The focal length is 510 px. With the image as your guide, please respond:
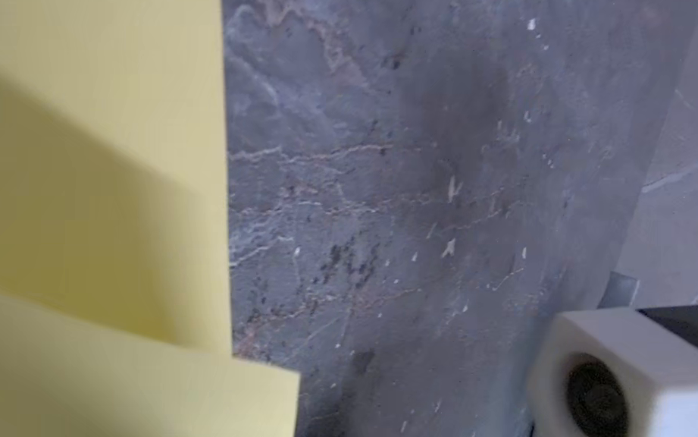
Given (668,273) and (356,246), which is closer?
(356,246)

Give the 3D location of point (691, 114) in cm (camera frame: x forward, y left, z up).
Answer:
(70.6, -36.2, 10.3)

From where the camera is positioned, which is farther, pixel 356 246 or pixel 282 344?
pixel 356 246

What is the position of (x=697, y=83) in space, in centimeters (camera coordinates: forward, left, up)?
(70.7, -36.7, 13.3)

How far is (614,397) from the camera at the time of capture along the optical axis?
0.430 ft

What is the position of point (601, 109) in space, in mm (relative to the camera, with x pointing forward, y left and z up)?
(385, -150, 62)

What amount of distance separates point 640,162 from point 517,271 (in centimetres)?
33.9

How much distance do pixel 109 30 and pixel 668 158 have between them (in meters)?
0.743

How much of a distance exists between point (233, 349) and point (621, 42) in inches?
13.88

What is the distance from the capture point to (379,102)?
148 millimetres

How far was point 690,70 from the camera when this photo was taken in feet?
2.329

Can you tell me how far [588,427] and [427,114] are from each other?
0.091 meters

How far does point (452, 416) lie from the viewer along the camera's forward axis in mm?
280

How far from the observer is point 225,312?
10.7 centimetres

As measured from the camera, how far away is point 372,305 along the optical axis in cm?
17.2

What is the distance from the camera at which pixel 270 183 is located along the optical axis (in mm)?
116

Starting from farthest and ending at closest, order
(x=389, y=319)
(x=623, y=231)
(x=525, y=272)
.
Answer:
(x=623, y=231), (x=525, y=272), (x=389, y=319)

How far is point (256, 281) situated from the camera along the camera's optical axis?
0.118 meters

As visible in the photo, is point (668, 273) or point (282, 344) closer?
point (282, 344)

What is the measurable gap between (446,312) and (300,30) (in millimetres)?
150

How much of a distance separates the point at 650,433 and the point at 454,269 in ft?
0.369

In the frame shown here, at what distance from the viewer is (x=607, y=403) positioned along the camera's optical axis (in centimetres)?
13.3

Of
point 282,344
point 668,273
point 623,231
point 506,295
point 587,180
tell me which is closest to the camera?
point 282,344
